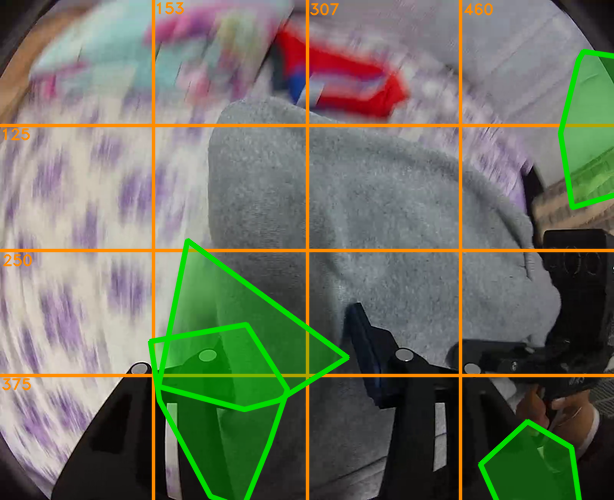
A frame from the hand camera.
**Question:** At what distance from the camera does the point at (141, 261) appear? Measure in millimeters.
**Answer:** 180 millimeters.

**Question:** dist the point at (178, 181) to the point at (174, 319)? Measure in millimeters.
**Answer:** 138 millimeters.

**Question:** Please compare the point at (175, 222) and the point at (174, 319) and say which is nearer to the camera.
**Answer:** The point at (174, 319).

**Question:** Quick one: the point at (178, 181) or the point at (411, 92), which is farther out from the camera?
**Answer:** The point at (411, 92).

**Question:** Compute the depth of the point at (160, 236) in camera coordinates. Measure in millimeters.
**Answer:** 194 millimeters.

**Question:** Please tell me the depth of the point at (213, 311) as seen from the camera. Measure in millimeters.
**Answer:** 186 millimeters.

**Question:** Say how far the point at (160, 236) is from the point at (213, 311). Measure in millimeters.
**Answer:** 88 millimeters.

